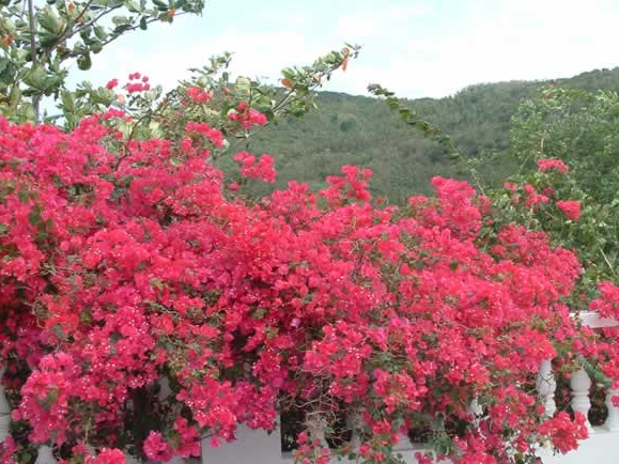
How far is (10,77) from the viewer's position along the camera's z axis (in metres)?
5.39

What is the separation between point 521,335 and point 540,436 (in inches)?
17.6

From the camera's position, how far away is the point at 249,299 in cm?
305

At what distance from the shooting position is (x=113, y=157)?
390cm

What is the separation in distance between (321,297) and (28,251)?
41.8 inches

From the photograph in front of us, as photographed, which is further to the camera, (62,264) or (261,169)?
(261,169)

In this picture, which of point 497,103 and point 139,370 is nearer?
point 139,370

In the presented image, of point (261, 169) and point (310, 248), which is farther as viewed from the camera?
point (261, 169)

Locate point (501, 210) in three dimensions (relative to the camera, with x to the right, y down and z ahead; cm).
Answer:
(106, -12, 438)

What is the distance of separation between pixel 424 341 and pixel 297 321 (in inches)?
19.2

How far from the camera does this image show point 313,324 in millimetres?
3131

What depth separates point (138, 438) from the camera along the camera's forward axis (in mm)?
3632

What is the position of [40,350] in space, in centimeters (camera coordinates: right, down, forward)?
(-110, 48, 335)

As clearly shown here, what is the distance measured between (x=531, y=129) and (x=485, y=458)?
6.72 m

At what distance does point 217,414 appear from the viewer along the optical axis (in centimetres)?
275

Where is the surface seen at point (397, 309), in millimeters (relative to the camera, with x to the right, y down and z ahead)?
(344, 304, 3132)

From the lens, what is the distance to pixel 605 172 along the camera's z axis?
30.2 feet

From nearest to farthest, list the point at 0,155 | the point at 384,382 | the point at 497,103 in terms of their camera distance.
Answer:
1. the point at 384,382
2. the point at 0,155
3. the point at 497,103

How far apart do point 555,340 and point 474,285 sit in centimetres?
78

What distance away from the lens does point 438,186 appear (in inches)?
165

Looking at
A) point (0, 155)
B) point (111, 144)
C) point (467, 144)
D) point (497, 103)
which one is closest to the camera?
point (0, 155)

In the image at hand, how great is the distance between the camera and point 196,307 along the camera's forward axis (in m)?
2.88

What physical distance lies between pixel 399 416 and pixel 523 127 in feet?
22.9
